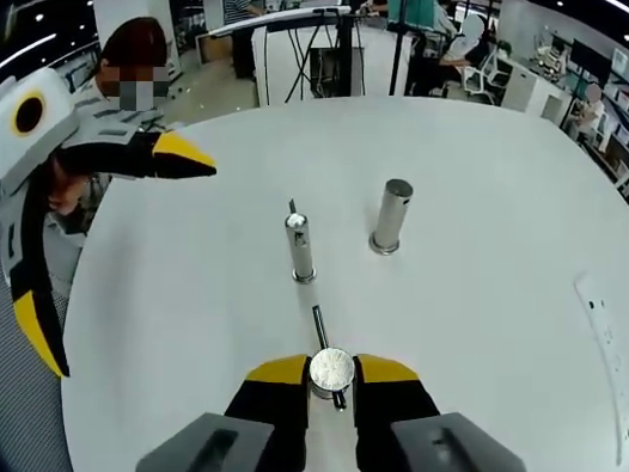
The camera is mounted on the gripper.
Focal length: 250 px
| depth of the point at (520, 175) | 11.3 inches |
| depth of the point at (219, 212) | 9.7 inches |
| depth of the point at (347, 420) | 5.1 inches |
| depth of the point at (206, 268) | 8.1 inches |
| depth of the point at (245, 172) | 11.2 inches |
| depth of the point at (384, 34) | 51.6 inches |
